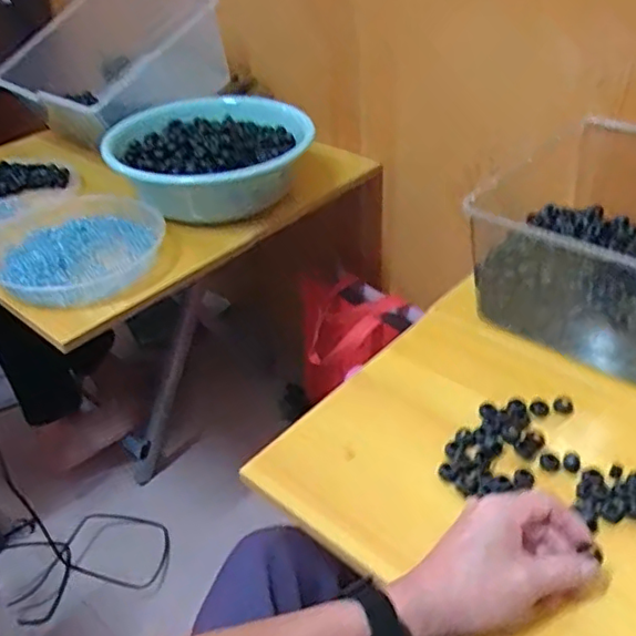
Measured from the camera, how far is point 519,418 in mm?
600

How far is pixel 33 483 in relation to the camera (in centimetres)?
116.3

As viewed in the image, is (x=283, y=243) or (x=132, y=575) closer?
(x=132, y=575)

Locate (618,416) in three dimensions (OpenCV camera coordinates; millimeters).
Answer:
(273, 89, 592)

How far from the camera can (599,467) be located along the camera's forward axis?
551 millimetres

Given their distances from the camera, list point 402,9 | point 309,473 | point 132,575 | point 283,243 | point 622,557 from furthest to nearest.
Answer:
1. point 283,243
2. point 132,575
3. point 402,9
4. point 309,473
5. point 622,557

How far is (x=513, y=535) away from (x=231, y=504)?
70.4 centimetres

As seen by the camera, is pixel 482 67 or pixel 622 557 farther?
pixel 482 67

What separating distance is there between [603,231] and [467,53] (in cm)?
34.5

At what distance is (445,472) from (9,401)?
43.58 inches

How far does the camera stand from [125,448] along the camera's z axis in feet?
3.692

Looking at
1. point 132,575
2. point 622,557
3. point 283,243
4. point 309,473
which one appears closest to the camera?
point 622,557

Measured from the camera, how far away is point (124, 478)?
1.168 m

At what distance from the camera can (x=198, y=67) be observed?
3.520 ft

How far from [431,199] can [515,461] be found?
0.605 meters

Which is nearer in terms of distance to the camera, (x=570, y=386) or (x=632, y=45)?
(x=570, y=386)

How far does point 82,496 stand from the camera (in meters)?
1.152

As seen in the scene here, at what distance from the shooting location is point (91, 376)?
1.233m

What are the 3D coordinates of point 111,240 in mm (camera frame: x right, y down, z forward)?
(-281, -105, 886)

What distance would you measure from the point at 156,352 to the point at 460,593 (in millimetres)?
1015

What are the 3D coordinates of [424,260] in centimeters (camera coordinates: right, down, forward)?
(18.7, -10.0, 114.2)

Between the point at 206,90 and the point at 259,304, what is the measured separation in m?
0.506

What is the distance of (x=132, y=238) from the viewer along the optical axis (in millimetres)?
890
